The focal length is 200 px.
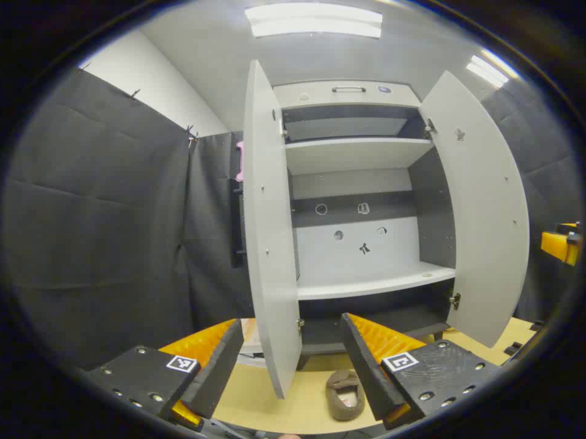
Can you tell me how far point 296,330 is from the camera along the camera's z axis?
1.277ft

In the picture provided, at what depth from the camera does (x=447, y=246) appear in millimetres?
471

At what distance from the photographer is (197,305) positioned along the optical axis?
103.1 centimetres

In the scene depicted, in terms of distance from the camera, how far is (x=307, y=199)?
0.815 m

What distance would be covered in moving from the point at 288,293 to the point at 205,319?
3.388 feet

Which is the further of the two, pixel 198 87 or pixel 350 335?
pixel 198 87

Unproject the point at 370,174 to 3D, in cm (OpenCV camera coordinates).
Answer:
(34.1, -22.8, 79.1)

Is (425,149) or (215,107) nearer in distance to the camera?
(425,149)

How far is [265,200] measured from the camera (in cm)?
28.4

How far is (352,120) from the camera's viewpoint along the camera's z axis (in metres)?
0.641

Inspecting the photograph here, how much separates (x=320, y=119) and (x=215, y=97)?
277.5 centimetres

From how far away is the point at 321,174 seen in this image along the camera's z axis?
2.694 ft

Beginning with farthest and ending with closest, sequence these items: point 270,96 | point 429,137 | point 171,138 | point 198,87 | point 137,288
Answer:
point 198,87 → point 171,138 → point 137,288 → point 429,137 → point 270,96

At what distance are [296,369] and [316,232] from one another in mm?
592

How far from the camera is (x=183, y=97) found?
5.704 ft

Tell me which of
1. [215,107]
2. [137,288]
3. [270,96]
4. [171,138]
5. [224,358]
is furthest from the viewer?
[215,107]

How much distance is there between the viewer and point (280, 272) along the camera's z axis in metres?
0.320

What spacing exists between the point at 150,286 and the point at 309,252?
33.34 inches

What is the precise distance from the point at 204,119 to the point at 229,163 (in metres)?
1.792

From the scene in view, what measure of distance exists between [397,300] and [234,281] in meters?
0.903

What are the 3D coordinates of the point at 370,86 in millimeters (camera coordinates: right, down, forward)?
(294, -568, 523)

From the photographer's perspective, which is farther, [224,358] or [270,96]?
[270,96]

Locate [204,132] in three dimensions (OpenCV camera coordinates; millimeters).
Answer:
(-1209, -1388, 2251)
